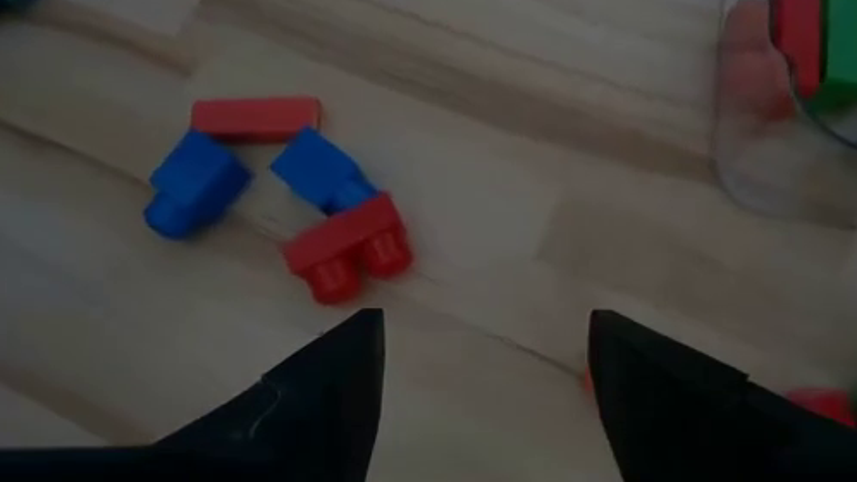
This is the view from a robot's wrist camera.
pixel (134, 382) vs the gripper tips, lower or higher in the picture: Lower.
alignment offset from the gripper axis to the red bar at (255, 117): Left: 11.9 cm / up: 0.4 cm.
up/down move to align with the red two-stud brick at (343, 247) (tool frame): Down: 5.2 cm.
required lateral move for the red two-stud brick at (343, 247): Left.
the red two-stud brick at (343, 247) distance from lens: 28.8 cm.
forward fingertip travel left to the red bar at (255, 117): 23.7 cm.
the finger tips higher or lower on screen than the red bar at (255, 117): Lower.
